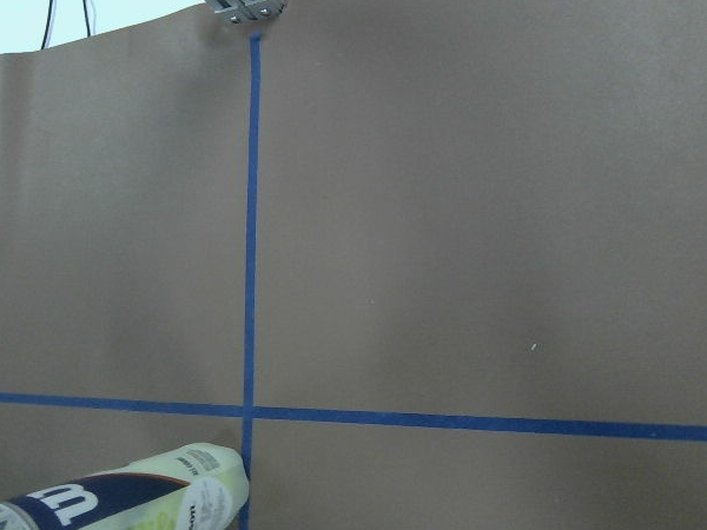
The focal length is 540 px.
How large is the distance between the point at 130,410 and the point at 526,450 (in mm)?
363

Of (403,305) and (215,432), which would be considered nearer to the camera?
(403,305)

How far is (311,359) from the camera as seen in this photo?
0.464 m

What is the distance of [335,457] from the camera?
1.467 feet

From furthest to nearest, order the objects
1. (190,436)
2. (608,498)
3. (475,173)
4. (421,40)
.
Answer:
(190,436), (421,40), (475,173), (608,498)

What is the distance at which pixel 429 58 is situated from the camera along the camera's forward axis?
1.508ft

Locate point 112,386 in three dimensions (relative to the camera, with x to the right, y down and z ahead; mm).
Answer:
(-238, 120, 535)

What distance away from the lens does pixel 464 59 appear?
44.9 centimetres

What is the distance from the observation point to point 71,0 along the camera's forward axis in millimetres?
768

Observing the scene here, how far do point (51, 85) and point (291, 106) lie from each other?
0.318 meters

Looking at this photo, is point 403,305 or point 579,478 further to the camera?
point 403,305

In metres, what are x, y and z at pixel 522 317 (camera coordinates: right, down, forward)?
(0.127, 0.039, 0.410)

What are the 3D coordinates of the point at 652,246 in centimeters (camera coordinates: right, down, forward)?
(21.0, -1.3, 38.5)

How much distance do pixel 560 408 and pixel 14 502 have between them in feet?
1.148

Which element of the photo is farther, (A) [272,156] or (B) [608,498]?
(A) [272,156]

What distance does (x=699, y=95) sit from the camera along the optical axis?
38.5 centimetres

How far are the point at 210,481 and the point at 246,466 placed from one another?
0.206 feet

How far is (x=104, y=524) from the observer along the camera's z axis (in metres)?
0.318

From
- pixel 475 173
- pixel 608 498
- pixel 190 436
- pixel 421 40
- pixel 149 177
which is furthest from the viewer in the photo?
pixel 149 177

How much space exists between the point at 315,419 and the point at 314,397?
1.8 cm

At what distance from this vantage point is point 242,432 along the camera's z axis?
479 millimetres

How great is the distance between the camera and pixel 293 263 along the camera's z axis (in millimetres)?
482

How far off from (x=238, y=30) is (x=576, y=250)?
0.376m
